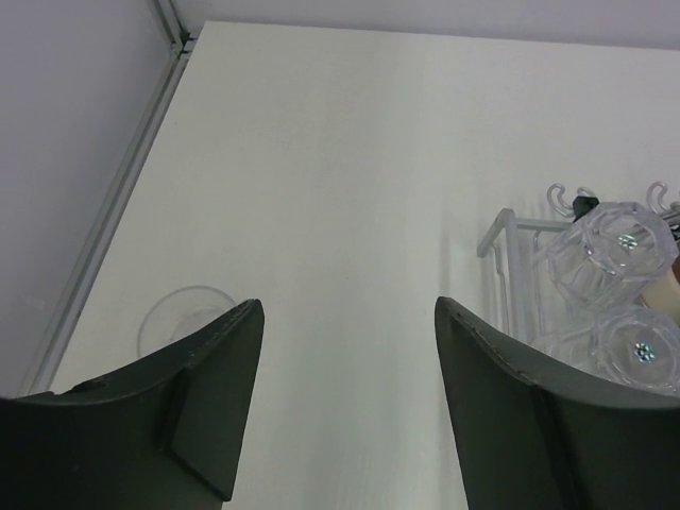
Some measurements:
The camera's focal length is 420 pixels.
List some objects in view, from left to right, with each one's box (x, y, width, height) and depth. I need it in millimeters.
clear plastic cup: [137, 286, 99, 72], 421 mm
white cup rack: [477, 182, 200, 160], 414 mm
clear plastic cup: [531, 305, 149, 90], 267 mm
clear plastic cup: [533, 202, 145, 109], 295 mm

